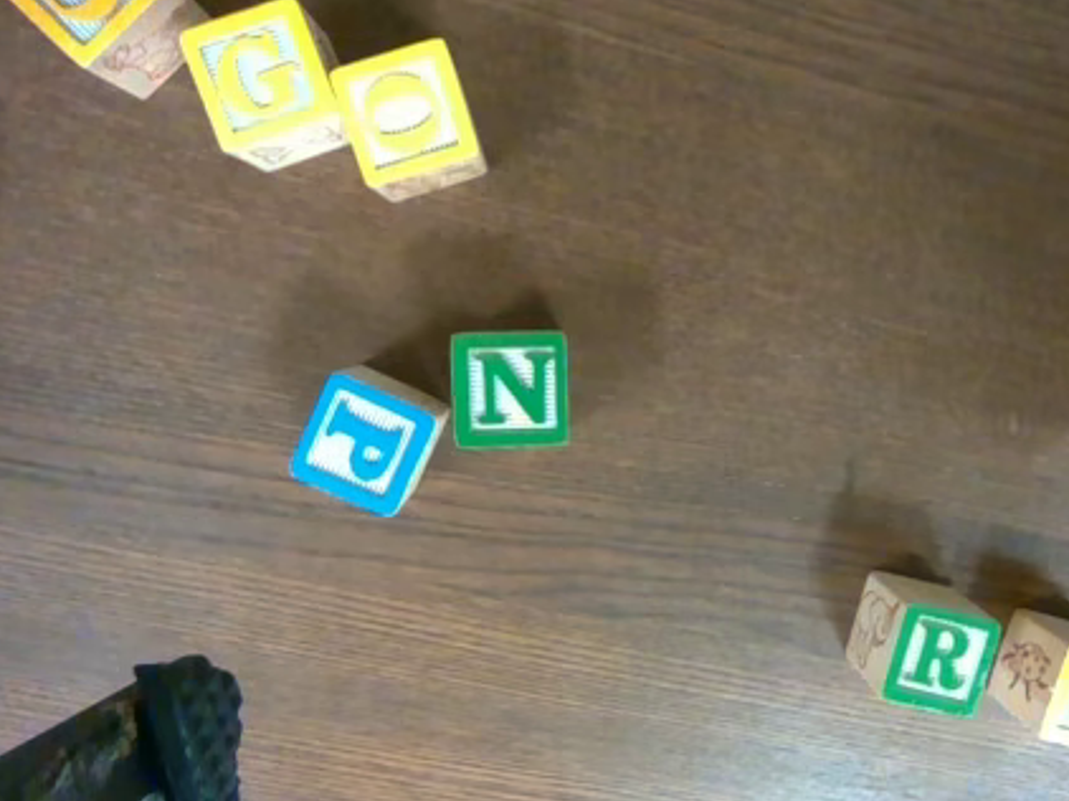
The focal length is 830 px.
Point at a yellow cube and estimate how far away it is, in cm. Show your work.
Pixel: (409, 125)
Edges: (350, 140), (464, 104)
Span in the image = sqrt((464 - 350)^2 + (140 - 104)^2) = 120 px
Actual span: about 3.0 cm
Distance from the camera = focal length * actual span / span in the image = 830 * 3.0 / 120 = 20.8 cm
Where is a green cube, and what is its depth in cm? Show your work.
Pixel: (510, 366)
Edges: (454, 390), (568, 390)
Span in the image = 568 - 454 = 114 px
Actual span: about 3.0 cm
Distance from the camera = focal length * actual span / span in the image = 830 * 3.0 / 114 = 21.8 cm
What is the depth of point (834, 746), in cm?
27.0
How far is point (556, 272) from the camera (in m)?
0.245
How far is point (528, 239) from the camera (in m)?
0.243
